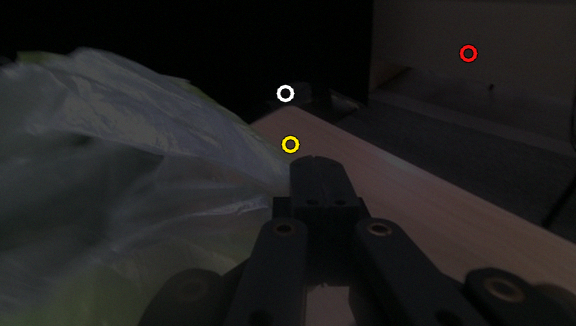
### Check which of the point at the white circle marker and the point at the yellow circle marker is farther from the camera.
point at the white circle marker

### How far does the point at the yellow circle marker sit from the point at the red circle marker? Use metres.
1.22

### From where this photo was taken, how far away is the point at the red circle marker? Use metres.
1.34

